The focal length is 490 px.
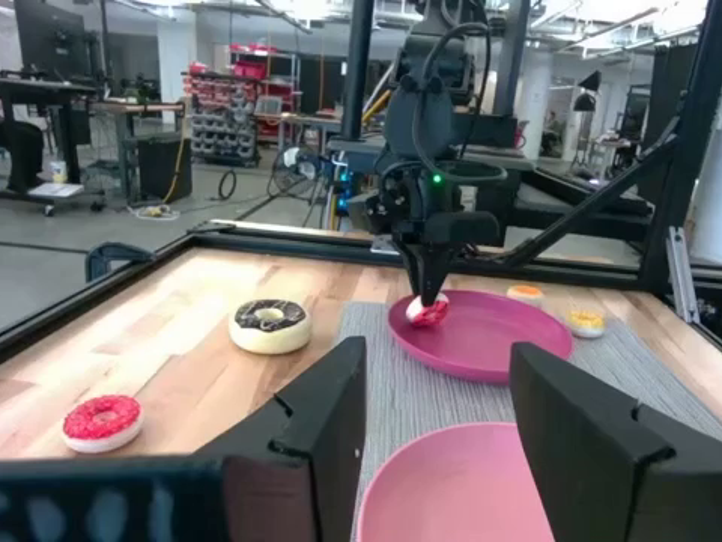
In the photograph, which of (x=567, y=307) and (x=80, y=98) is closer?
(x=567, y=307)

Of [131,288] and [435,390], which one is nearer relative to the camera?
[435,390]

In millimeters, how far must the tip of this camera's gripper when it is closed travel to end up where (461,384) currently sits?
322

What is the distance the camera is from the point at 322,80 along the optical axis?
13.571ft

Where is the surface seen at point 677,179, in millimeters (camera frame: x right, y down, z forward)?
(432, -124, 628)

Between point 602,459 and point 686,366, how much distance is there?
512 millimetres

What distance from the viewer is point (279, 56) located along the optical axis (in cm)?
418.3

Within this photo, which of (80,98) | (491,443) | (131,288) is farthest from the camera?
(80,98)

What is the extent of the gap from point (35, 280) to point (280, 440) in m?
2.660

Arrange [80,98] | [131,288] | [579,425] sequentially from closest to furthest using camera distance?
[579,425] → [131,288] → [80,98]

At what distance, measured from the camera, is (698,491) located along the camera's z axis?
4.8cm

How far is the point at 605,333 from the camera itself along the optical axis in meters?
0.532

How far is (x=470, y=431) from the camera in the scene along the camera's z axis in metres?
0.328

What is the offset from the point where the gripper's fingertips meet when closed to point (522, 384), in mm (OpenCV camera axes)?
(13, 2, -14)

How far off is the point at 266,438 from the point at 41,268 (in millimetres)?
2793

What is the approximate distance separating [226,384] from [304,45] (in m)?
4.382

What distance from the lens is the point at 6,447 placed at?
32.1 cm

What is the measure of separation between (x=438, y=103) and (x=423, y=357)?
22.0 cm

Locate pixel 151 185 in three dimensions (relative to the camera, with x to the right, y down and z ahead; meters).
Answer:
(-1.451, -0.591, 3.518)

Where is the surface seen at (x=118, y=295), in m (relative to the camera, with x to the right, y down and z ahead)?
(-0.252, 0.026, 0.528)

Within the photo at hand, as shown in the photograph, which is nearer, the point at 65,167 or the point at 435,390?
the point at 435,390

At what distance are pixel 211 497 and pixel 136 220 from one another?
3.435 meters

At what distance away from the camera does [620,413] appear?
0.228 feet

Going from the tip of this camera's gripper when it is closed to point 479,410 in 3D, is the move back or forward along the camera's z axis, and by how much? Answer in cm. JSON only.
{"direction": "forward", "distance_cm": 27.3}

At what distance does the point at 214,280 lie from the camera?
1.884 ft

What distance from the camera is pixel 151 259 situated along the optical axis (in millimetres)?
610

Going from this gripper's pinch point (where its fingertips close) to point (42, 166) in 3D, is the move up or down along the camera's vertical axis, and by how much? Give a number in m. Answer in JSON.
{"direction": "up", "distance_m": 0.724}
